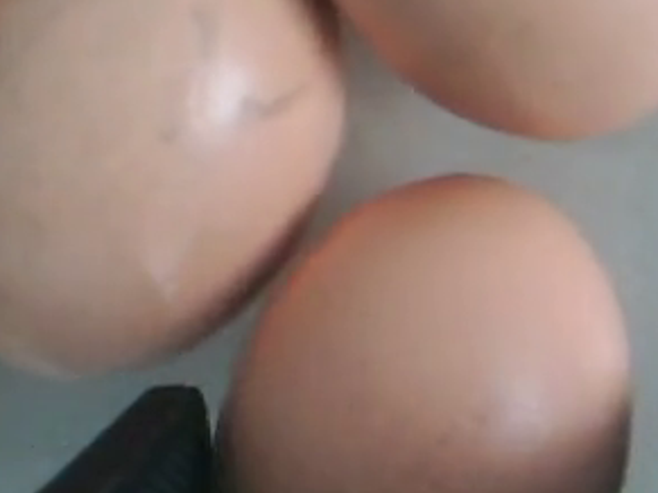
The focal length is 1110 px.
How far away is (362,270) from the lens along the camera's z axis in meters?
0.11

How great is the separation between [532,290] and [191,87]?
0.127 ft

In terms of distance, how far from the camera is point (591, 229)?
14.2 cm

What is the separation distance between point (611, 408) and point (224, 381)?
0.07 meters

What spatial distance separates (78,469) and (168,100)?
3.5 centimetres

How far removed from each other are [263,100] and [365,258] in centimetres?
1.9

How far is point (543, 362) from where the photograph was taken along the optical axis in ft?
0.34

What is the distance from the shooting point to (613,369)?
10.9 cm

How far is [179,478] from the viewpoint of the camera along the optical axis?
0.373ft

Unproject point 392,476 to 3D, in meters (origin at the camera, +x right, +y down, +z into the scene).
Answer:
(0.006, 0.021, 0.102)

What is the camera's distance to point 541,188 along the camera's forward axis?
0.470 feet

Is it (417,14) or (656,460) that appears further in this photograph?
(656,460)

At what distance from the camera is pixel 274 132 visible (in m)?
0.11

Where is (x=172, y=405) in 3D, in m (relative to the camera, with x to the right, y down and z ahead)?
(-0.015, 0.016, 0.115)

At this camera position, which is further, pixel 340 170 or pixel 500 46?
pixel 340 170

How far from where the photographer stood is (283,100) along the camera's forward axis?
114 millimetres

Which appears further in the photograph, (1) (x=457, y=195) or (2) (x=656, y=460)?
(2) (x=656, y=460)

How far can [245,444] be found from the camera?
0.11 meters

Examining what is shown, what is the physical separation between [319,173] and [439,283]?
0.02 metres

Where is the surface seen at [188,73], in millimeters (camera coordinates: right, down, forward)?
(-14, -17, 110)

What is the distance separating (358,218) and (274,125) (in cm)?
1.3
